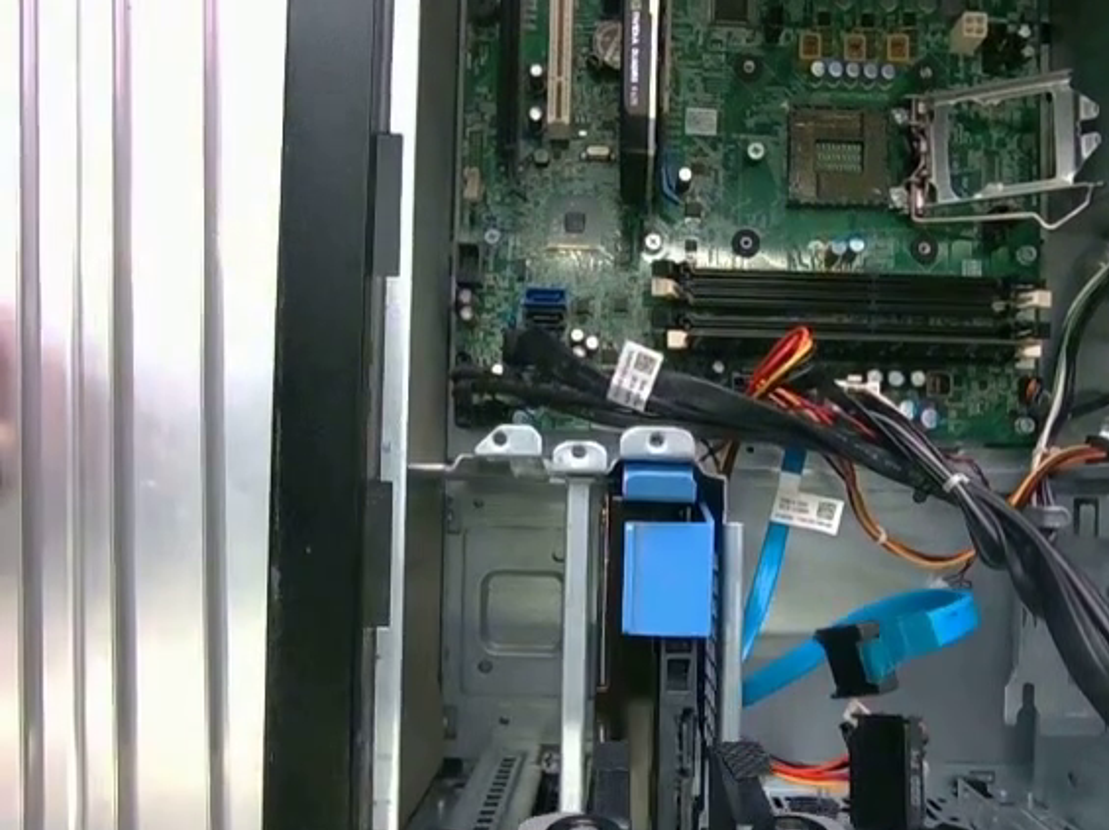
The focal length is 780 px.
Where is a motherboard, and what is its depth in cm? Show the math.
Location: (691, 185)
Edges: (456, 222), (1037, 222)
Size in the image = 1037 - 456 = 581 px
True size ≈ 24.1 cm
Depth = focal length × true size / size in the image = 780 × 24.1 / 581 = 32.4 cm
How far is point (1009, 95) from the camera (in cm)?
31.0
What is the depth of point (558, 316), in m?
0.315
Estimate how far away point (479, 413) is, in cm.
31.6
